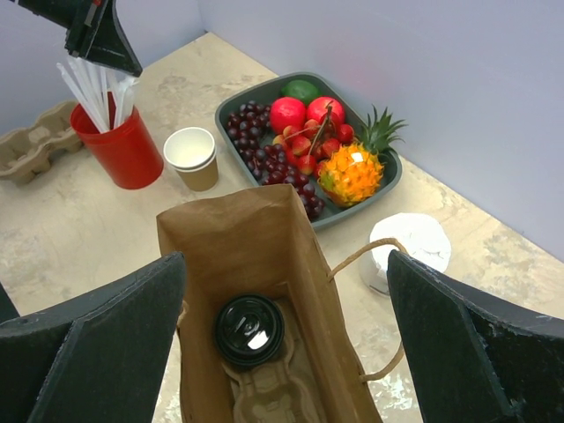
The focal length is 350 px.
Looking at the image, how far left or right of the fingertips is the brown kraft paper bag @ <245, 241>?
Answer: Around 0.043m to the left.
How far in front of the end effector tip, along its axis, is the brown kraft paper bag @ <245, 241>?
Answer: Estimated 0.126m.
